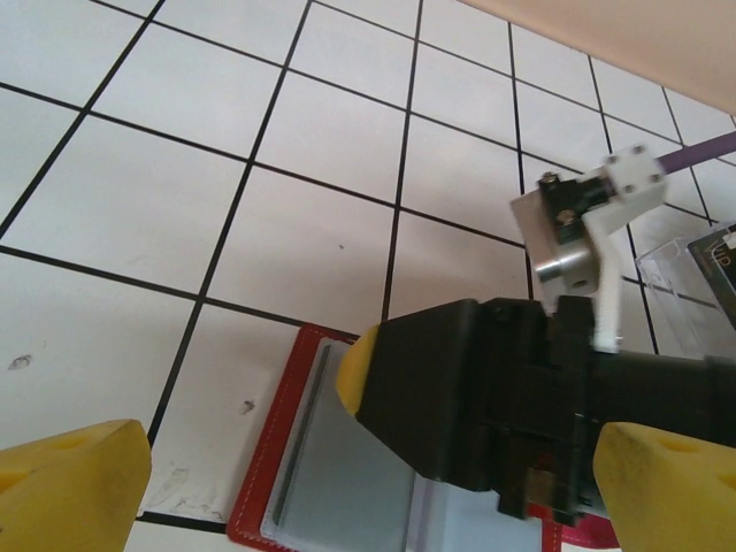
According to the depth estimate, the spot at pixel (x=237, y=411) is 21.4 cm from the camera.
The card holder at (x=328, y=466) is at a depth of 20.8 cm.
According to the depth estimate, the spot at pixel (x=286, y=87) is 33.0 cm from the camera.
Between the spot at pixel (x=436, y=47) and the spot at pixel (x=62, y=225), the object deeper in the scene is the spot at pixel (x=436, y=47).
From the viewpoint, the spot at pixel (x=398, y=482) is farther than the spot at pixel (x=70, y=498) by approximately 14.4 cm.
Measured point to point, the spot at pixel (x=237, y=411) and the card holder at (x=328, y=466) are 5.0 cm apart.
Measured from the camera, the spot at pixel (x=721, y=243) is 32.7 cm away.
